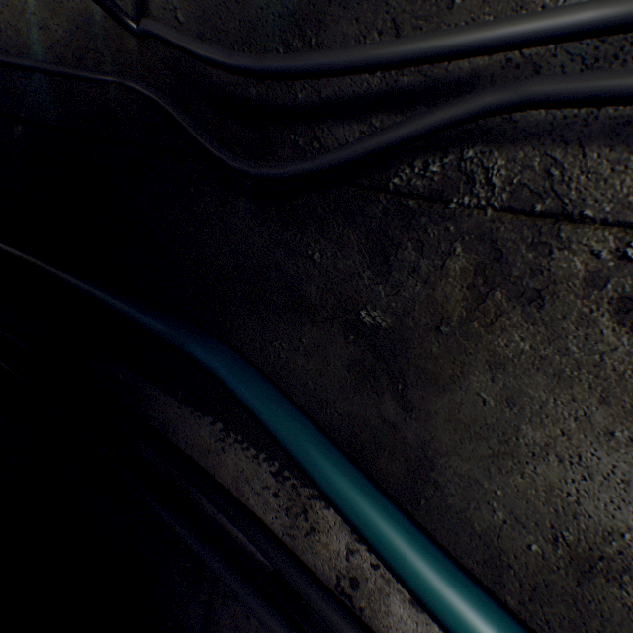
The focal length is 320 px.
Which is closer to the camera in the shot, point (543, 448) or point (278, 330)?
point (543, 448)

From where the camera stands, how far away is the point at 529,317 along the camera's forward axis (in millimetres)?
661

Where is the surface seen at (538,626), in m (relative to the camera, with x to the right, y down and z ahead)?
(0.46, 0.65, 0.66)

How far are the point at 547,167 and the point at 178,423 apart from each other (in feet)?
4.56

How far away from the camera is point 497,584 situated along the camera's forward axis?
704 millimetres

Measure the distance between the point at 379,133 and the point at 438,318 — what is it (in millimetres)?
438

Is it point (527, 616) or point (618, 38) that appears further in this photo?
point (527, 616)

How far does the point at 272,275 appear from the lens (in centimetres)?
102

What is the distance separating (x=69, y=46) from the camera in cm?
127

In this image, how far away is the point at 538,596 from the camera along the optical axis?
66cm

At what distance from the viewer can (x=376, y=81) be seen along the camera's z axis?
0.75 meters

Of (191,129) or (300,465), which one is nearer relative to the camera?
(300,465)

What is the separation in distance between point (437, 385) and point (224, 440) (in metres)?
0.79

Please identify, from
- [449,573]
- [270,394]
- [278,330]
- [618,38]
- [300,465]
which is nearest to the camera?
[618,38]

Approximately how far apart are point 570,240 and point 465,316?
0.79 ft

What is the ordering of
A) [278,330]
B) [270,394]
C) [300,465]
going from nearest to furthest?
1. [300,465]
2. [270,394]
3. [278,330]

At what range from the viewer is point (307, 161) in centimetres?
74

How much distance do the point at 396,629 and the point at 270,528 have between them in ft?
1.41

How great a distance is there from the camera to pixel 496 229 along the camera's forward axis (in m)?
0.68

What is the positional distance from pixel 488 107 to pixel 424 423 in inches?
27.1

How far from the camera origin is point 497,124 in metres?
0.65

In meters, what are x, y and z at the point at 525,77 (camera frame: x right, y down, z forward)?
(0.40, -0.45, 0.60)

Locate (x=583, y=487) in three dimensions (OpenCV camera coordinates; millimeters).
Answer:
(521, 333, 619)
